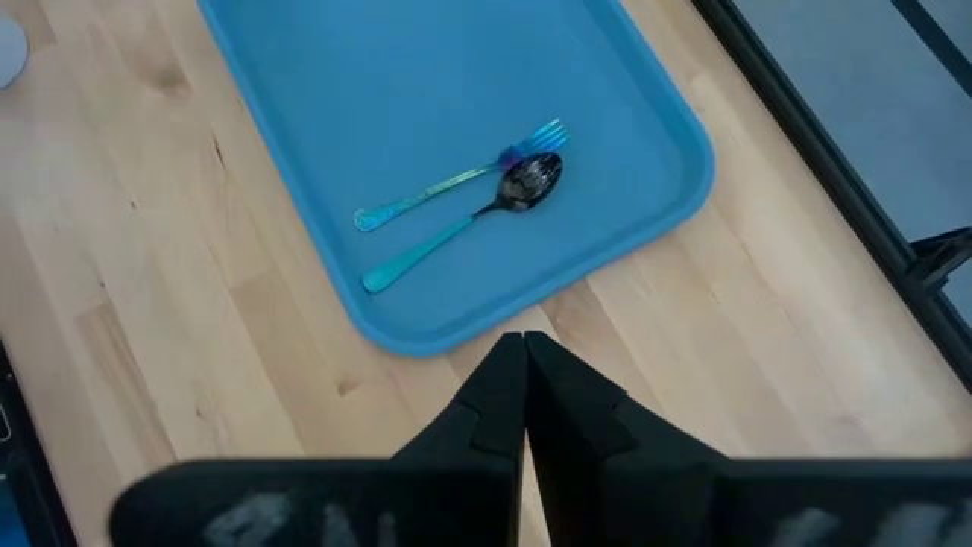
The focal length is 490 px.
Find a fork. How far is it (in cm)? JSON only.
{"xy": [549, 137], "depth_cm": 45.2}
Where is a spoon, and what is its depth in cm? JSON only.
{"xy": [527, 183], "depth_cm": 43.6}
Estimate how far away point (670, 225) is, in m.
0.425
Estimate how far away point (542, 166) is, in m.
0.438
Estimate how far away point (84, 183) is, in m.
0.454
